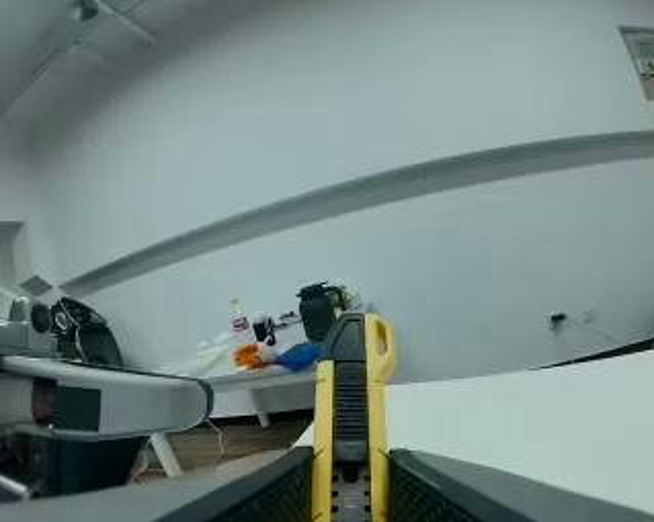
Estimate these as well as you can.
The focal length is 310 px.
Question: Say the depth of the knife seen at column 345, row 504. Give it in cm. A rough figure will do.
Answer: roughly 9cm

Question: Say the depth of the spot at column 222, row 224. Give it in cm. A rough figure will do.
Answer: roughly 215cm

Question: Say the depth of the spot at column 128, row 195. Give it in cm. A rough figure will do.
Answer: roughly 236cm

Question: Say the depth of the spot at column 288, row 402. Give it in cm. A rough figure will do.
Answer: roughly 212cm

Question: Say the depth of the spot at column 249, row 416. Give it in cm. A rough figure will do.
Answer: roughly 230cm

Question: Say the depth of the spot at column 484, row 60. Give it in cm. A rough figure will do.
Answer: roughly 153cm

